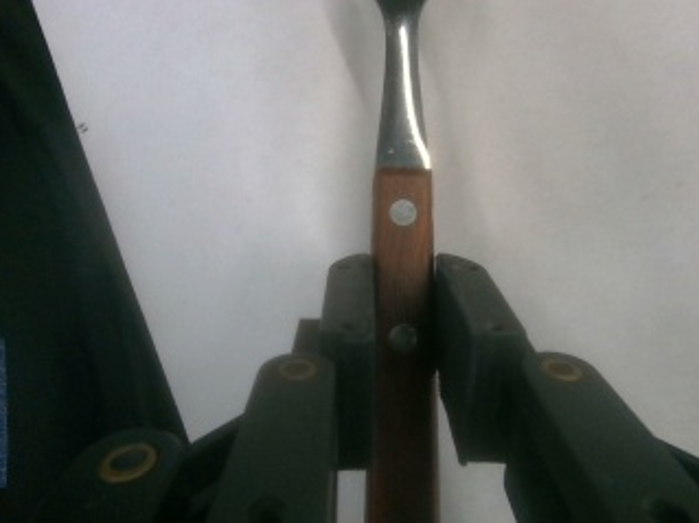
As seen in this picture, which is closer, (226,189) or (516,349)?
(516,349)

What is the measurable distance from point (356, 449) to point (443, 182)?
0.280ft

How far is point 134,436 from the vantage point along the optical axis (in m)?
0.061

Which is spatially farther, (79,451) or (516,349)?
(79,451)

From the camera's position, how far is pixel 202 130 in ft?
0.457

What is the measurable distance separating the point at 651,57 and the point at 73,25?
173 mm

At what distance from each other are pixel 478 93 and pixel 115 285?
118mm

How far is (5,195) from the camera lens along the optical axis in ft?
0.459

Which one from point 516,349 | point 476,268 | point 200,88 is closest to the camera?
point 516,349

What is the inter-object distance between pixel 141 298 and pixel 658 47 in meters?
0.167

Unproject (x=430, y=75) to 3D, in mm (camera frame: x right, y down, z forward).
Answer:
(24, -55, 139)

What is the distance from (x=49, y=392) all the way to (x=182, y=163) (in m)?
0.074

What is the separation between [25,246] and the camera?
0.453ft

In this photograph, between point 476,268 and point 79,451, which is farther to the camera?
point 79,451

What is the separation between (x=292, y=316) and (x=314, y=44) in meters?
0.080

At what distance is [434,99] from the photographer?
0.453 ft

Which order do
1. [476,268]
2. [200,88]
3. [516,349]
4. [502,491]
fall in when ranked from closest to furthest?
1. [516,349]
2. [476,268]
3. [502,491]
4. [200,88]

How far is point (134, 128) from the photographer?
0.460 feet

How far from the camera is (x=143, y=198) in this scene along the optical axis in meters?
0.138

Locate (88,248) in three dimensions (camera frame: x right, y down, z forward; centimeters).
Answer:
(-7.4, -0.4, 13.7)

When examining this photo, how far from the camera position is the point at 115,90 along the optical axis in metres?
0.142

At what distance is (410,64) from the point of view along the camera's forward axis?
0.315 feet

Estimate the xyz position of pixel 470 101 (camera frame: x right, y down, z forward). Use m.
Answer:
(0.035, -0.047, 0.138)
